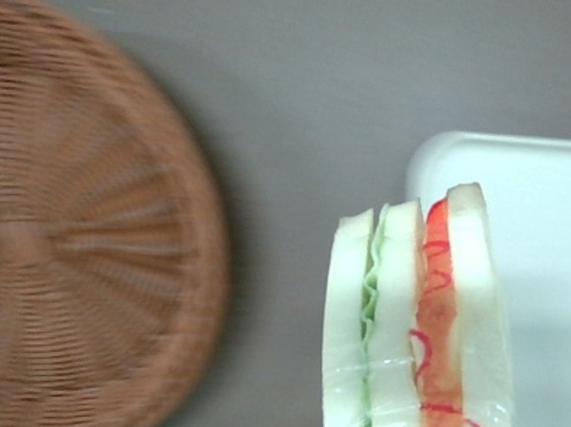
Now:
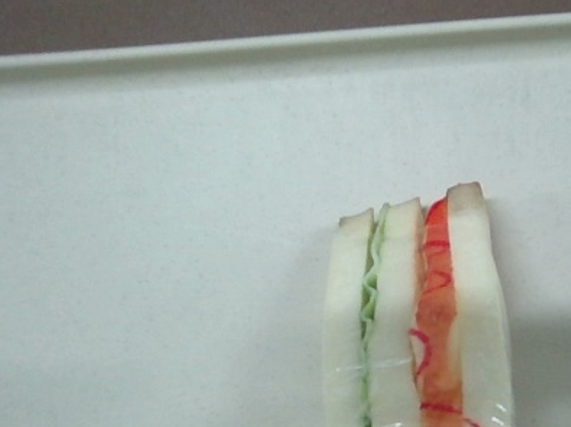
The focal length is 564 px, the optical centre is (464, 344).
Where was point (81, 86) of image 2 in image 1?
[534, 148]
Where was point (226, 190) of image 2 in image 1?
out of view
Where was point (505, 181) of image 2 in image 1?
out of view
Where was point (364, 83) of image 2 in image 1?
out of view
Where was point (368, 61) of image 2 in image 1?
out of view
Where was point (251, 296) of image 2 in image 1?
out of view
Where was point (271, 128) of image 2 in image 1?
out of view
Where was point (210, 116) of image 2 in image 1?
out of view
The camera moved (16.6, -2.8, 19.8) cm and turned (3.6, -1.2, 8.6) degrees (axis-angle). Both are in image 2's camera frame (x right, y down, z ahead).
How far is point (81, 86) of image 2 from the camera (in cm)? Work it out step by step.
Same point in image 1: (534, 148)
Lens distortion: small
With the camera's turn undone = (534, 148) rotated by (-3.6, 1.2, -8.6) degrees = (517, 177)
Disparity in x = 517 − 81 = 436 px
Pixels from centre = 517 − 464 = 53 px
Depth = (focal length × move right − pixels from centre × move ahead) ÷ disparity = (564 × 16.6 − 53 × 19.8) ÷ 436 = (9362.4 − 1049.4) ÷ 436 = 8313 ÷ 436 = 19.1 cm
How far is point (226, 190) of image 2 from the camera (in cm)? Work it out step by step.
Same point in image 1: out of view, so can't triangulate
Depth ≈ 19.5 cm
